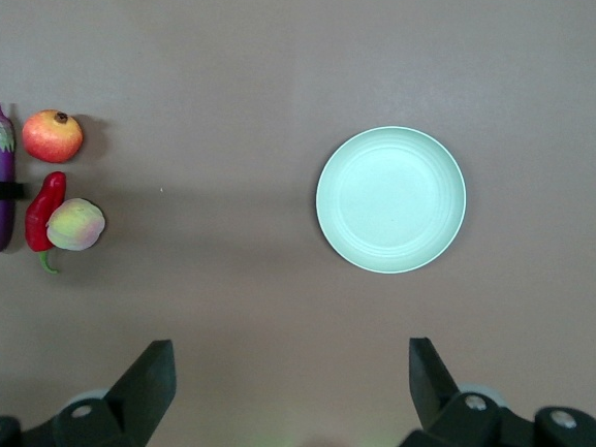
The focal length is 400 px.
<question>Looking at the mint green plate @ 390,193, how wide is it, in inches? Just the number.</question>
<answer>8.9</answer>
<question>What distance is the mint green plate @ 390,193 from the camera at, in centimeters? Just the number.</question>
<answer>62.1</answer>
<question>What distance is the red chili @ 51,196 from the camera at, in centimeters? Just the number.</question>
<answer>63.3</answer>
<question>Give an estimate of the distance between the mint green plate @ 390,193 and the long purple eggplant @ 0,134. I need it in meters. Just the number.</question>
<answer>0.627</answer>
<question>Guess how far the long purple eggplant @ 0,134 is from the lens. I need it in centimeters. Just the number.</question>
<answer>63.1</answer>
